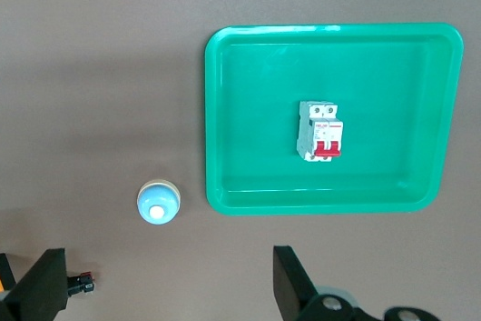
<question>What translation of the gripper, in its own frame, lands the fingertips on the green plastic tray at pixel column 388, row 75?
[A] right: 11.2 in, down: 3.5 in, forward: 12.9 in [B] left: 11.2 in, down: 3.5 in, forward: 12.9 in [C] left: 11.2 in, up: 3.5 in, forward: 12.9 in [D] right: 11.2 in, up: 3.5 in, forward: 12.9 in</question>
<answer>D</answer>
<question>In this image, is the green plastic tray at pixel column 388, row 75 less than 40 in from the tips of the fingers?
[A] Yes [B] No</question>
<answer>A</answer>
